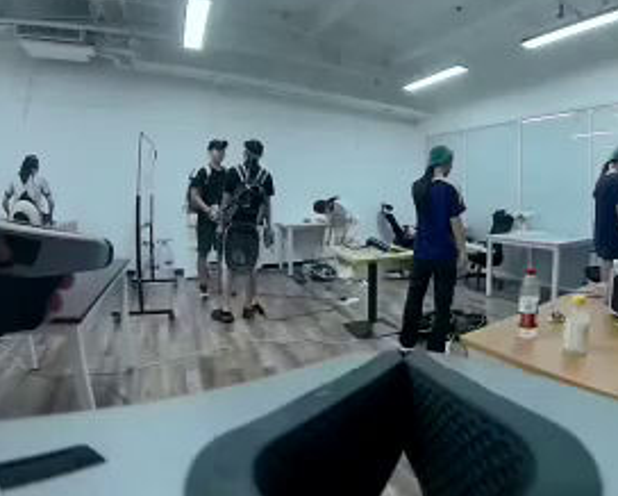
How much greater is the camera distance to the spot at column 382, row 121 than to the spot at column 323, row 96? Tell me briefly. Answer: The spot at column 382, row 121 is farther by 0.86 metres.
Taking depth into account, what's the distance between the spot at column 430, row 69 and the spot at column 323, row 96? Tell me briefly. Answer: Best guess: 1.97 metres.
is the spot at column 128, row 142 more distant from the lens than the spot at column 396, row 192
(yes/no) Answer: No.
